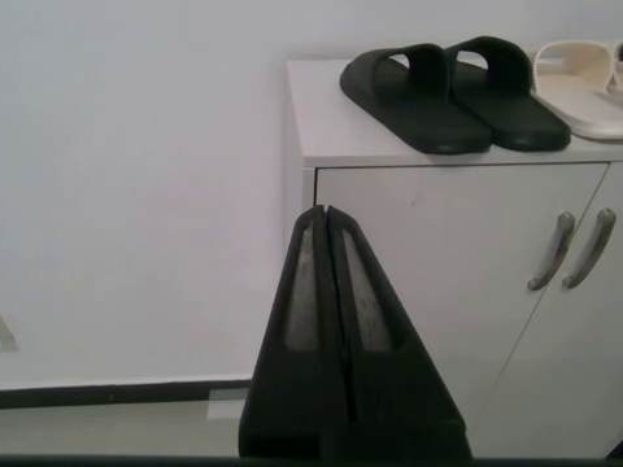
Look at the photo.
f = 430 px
Could you estimate how far point x=447, y=343 is from the camera?
A: 144 mm B: 398 mm C: 239 mm
Answer:
B
In terms of distance to the camera, which is greater: point x=13, y=415 or point x=99, y=123?
A: point x=13, y=415 B: point x=99, y=123
Answer:
A
What is the direct line distance between point x=447, y=343 and point x=123, y=195?
A: 413 mm B: 205 mm
Answer:
A
Distance of point x=497, y=322 from camera < 880 mm?
A: No B: Yes
Answer:
B
How far from the camera would you say point x=123, y=195 is?
A: 359 mm B: 1099 mm C: 757 mm D: 522 mm
Answer:
D
What depth does the camera see point x=587, y=208 at?
A: 770 mm B: 323 mm C: 499 mm D: 209 mm
Answer:
B
